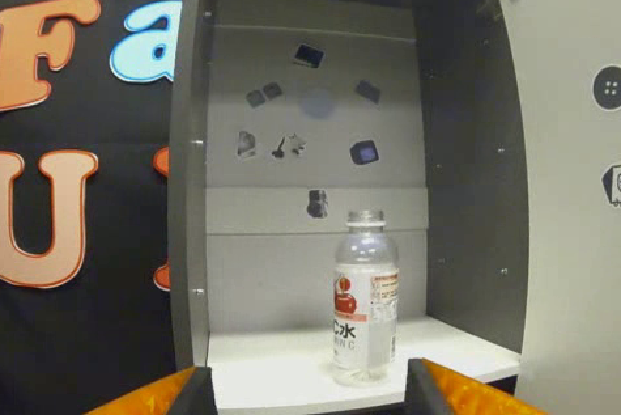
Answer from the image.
Prompt: Check whether the width of the bottle at <368, 257> is under 14 centimeters.
Response: yes

